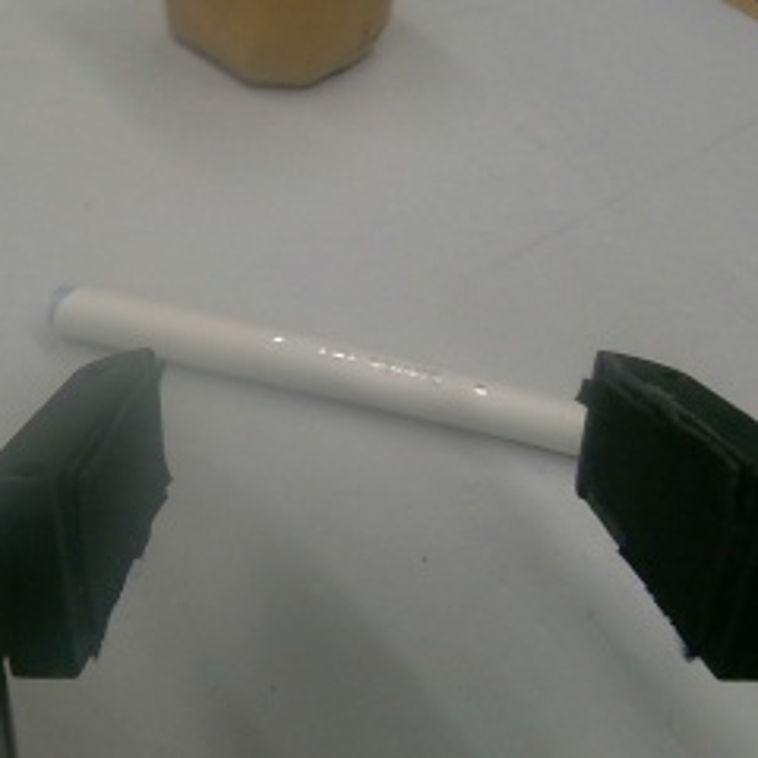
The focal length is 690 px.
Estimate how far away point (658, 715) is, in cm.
13.3
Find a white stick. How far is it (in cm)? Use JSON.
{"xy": [200, 339], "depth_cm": 15.4}
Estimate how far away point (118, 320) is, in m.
0.154
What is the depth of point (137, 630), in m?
0.125
